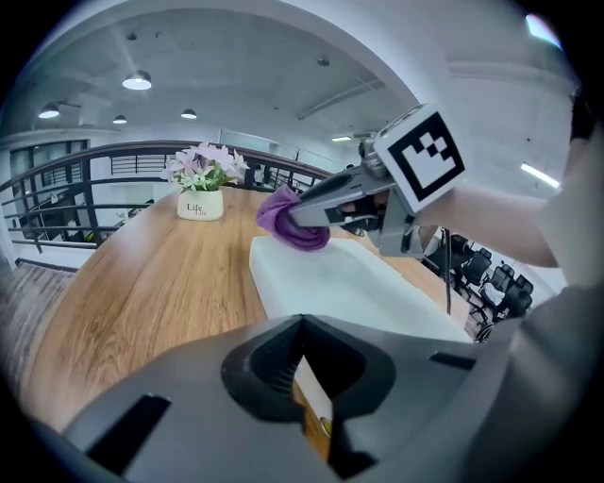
Q: How distant is the spot at pixel [204, 182] from the spot at pixel [332, 227]? I need it in m.
A: 0.47
Q: Now find how far the spot at pixel [285, 153] is from the spot at pixel [322, 291]. I need it in m.
A: 6.10
Q: Measure the straight-line distance from the spot at pixel [184, 294] to the spot at pixel [250, 319]. I need it in m.
A: 0.10
